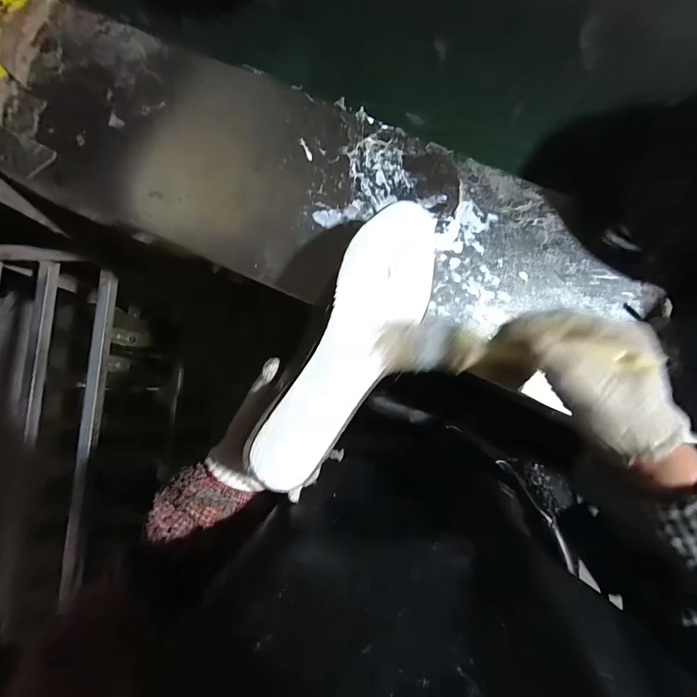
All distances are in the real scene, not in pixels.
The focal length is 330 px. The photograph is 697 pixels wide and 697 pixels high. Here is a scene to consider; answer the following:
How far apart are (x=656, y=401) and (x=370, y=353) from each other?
7.40 inches

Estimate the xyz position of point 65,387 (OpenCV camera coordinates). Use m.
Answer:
(-0.596, 0.081, 0.697)

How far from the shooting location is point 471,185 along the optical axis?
0.36 m

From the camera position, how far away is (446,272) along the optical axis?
343 mm

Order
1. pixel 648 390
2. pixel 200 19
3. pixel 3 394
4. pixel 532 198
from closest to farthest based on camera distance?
pixel 648 390
pixel 532 198
pixel 200 19
pixel 3 394

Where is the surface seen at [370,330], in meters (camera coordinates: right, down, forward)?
(0.017, -0.015, 0.263)

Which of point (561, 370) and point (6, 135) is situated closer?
point (561, 370)

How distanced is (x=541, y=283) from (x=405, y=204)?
0.17 metres

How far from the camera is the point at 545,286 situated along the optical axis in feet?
1.12

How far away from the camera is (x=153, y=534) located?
0.28 metres

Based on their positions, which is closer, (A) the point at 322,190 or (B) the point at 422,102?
(A) the point at 322,190

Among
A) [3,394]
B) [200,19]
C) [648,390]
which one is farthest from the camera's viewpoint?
[3,394]

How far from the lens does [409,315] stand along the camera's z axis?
26.4 centimetres

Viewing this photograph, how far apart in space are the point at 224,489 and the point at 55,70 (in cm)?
50.2

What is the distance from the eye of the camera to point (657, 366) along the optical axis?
8.36 inches

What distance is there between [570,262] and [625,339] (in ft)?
0.54

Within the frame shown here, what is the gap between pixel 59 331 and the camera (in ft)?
2.34

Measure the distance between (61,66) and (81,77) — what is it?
3.0 centimetres

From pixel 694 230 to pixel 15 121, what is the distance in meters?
0.72

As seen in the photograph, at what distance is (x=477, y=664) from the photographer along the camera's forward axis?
17.6cm

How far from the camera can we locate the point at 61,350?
708 millimetres

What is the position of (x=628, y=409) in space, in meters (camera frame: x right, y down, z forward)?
(0.177, 0.039, 0.209)

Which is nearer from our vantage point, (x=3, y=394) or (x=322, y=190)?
(x=322, y=190)
